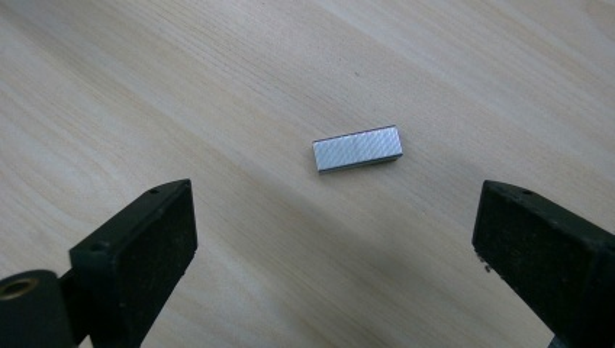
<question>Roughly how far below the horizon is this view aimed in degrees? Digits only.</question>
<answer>82</answer>
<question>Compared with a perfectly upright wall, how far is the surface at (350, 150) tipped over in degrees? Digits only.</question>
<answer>89</answer>
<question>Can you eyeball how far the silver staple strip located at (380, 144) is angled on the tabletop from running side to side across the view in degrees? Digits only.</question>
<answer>10</answer>
